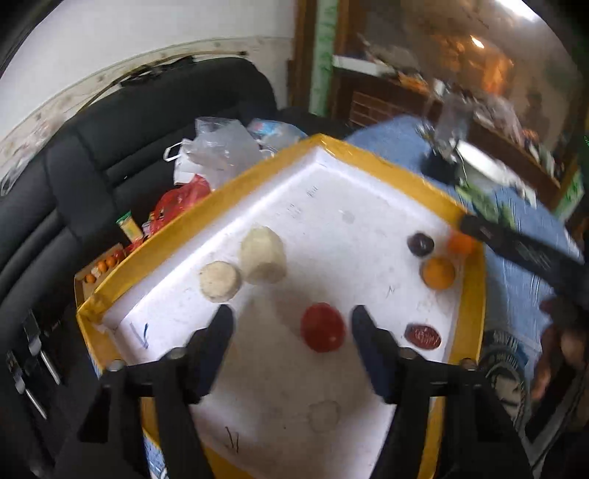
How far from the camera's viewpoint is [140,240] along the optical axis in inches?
24.67

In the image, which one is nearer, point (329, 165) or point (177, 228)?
point (177, 228)

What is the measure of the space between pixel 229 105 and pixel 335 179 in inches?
32.04

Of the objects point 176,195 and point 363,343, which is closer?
point 363,343

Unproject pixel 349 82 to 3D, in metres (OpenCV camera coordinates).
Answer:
(0.276, -0.794, 0.848)

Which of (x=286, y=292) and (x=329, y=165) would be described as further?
(x=329, y=165)

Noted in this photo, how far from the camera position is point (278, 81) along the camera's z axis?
3.783 ft

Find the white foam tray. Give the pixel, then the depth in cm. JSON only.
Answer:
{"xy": [372, 164], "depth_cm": 25.5}

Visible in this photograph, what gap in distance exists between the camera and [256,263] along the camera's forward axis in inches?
5.92

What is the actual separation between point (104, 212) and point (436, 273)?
820 mm

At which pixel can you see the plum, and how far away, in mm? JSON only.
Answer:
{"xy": [420, 244], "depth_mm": 197}

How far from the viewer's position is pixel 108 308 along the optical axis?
0.369ft

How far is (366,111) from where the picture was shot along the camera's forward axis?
895 mm

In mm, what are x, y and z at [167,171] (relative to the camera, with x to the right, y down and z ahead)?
(-420, -262, 652)

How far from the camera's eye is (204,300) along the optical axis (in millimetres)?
155

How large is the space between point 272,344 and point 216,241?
98 mm

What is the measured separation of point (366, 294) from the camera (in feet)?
0.574

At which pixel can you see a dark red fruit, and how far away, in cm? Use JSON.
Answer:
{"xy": [422, 336], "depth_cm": 14.3}

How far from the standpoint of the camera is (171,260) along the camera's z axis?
6.14 inches

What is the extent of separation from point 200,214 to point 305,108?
53.26 inches
